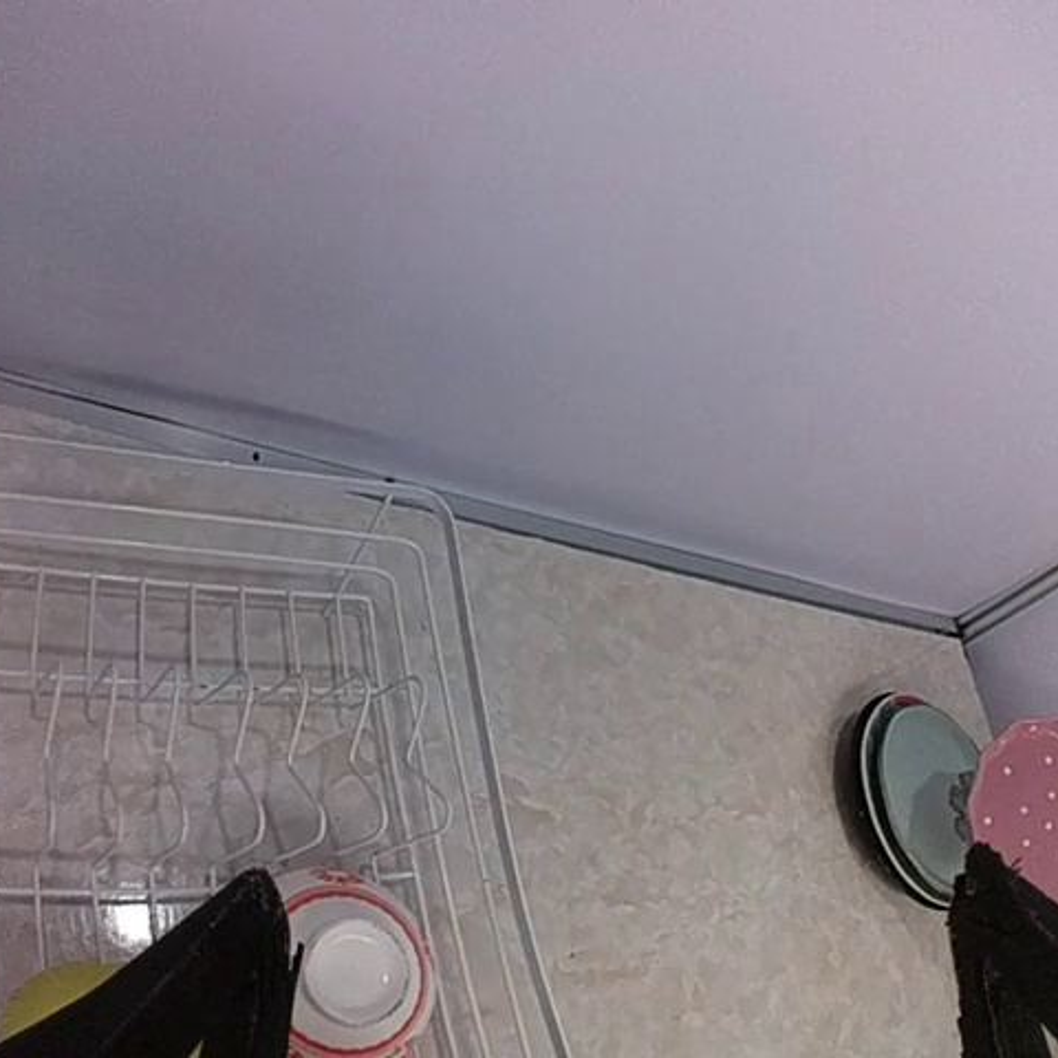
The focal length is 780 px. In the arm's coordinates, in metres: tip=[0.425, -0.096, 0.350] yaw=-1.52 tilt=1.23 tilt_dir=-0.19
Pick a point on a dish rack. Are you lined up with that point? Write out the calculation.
Dish rack: at (162, 699)
Where the gripper would land, going straight down: (237, 1004)
Offset right in the picture ≈ -0.071 m
Offset up in the picture ≈ 0.153 m
Picture right, in the arm's axes = (cos(yaw), sin(yaw)) = (cos(-1.52), sin(-1.52)) = (0.051, -0.999)
Picture up, in the arm's axes = (-sin(yaw), cos(yaw)) = (0.999, 0.051)
Move = offset right · picture right + offset up · picture up = -0.071 · (0.051, -0.999) + 0.153 · (0.999, 0.051) = (0.149, 0.079) m
Target = tip + move = (0.425, -0.096) + (0.149, 0.079) = (0.574, -0.017) m
Length of the move = √(0.149² + 0.079²) = 0.169 m
Lined up (within 0.02 m)? 0.169 ≥ 0.02, so no
